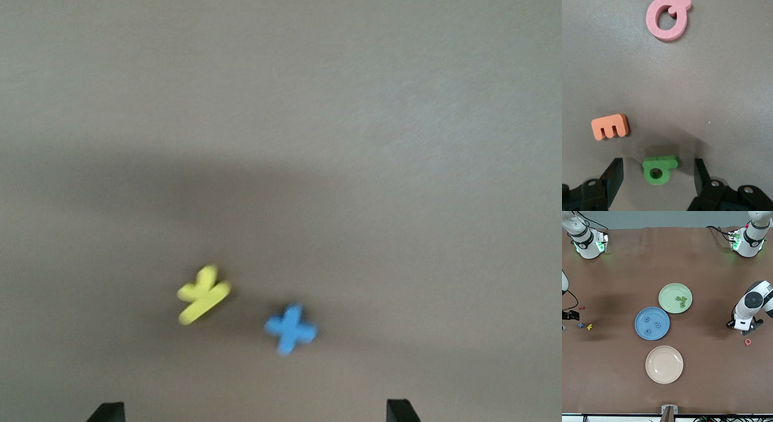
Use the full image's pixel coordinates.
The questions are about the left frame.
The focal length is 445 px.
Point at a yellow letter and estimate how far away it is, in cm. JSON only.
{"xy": [204, 296], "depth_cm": 26.5}
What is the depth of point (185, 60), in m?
0.24
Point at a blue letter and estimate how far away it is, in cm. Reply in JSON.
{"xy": [291, 328], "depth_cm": 26.7}
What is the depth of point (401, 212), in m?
0.26
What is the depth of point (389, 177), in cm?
25.1
